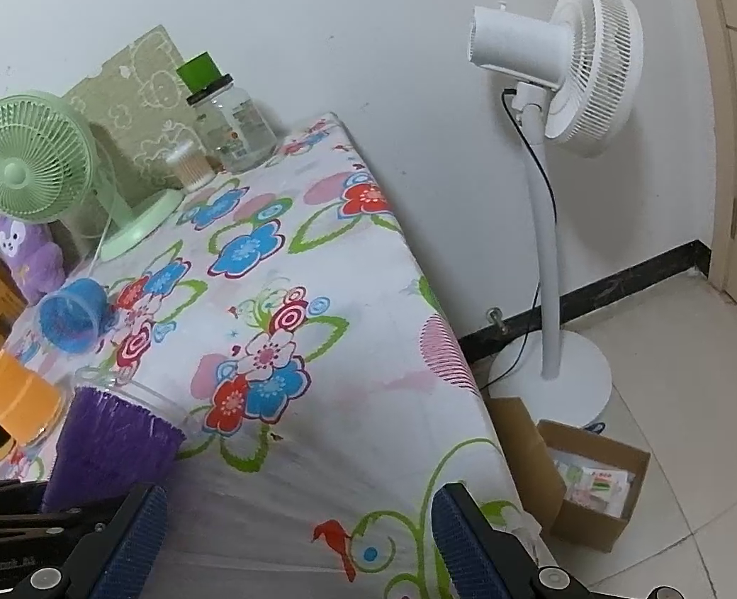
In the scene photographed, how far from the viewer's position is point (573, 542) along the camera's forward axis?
0.68 meters

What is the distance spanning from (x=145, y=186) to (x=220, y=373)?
23.91 inches

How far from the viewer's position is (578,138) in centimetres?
54.1

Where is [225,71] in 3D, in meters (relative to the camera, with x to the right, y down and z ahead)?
(-0.218, -0.394, 0.638)

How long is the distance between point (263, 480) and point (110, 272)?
1.656 ft

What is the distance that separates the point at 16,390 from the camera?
276mm

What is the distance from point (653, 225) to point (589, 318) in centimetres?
31.8

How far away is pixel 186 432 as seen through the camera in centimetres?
23.4

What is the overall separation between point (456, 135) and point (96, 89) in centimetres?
64.7

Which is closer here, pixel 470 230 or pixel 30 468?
pixel 30 468

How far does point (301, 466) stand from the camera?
0.19 m

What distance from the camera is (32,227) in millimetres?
625

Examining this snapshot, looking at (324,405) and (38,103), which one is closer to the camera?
(324,405)

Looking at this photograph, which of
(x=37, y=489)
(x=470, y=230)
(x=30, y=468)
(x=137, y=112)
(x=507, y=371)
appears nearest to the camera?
(x=37, y=489)

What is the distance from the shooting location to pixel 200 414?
241 mm

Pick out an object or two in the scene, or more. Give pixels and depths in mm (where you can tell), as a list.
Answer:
- white floor fan (579, 69): 485 mm
- cardboard box (586, 483): 729 mm
- purple cup (115, 441): 172 mm
- cotton-swab tub (189, 164): 641 mm
- glass jar (235, 122)
- purple plush toy (30, 253): 627 mm

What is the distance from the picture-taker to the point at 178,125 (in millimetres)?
669

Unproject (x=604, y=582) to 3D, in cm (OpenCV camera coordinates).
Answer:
(46.4, 48.1, 59.4)
